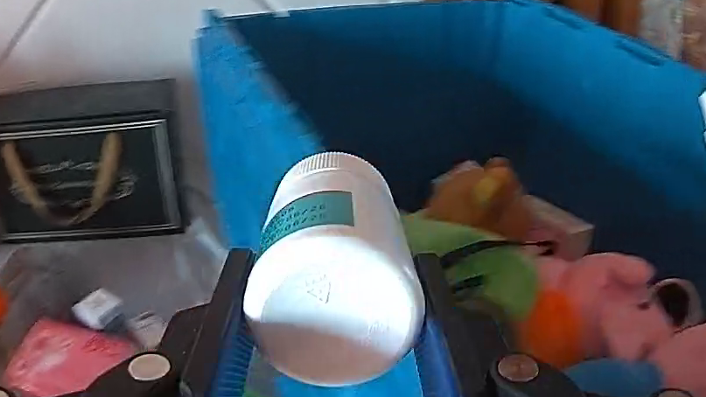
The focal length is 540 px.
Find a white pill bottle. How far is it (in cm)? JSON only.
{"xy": [335, 267], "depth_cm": 9.4}
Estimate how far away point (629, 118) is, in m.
0.493
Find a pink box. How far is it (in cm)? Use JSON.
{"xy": [66, 348], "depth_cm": 43.7}
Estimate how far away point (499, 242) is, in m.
0.385
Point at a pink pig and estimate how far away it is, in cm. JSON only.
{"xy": [618, 293], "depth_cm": 34.1}
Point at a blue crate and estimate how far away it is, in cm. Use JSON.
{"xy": [505, 80], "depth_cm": 67.1}
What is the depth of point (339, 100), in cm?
61.7
